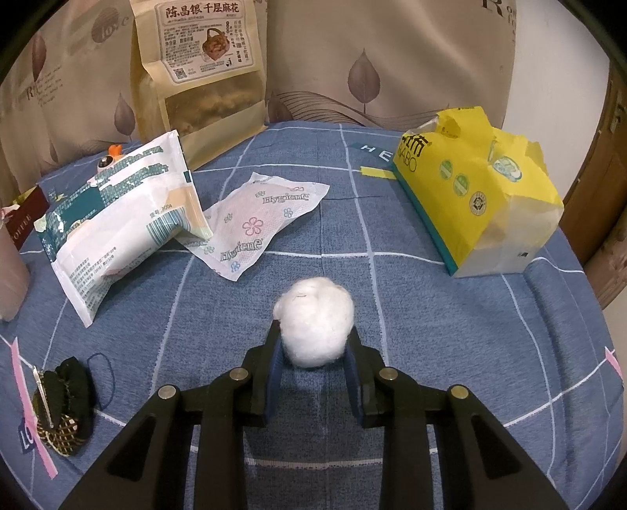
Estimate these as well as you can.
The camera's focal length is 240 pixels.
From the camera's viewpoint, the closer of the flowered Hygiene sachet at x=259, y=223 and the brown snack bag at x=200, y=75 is the flowered Hygiene sachet.
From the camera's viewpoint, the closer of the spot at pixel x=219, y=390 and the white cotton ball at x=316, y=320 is the spot at pixel x=219, y=390.
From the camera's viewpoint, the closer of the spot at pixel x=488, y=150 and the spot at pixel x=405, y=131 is the spot at pixel x=488, y=150.
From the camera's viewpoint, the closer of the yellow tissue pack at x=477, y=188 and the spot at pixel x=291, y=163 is the yellow tissue pack at x=477, y=188.
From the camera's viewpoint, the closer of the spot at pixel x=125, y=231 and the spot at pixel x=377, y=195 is the spot at pixel x=125, y=231.
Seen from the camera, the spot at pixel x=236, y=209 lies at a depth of 16.6 centimetres.
